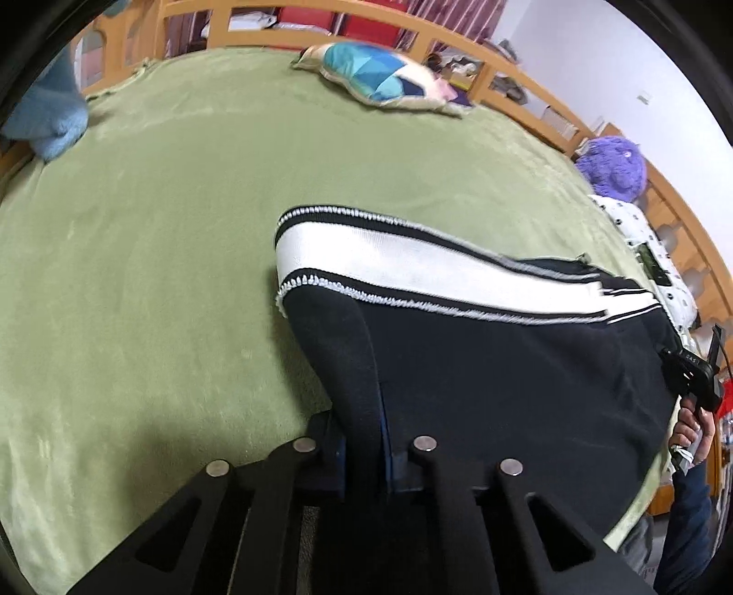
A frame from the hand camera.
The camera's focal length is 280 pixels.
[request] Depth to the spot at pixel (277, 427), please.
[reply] 118 mm.
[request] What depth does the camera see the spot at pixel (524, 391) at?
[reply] 160 mm.
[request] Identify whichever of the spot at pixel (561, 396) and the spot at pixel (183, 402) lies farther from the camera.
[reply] The spot at pixel (561, 396).
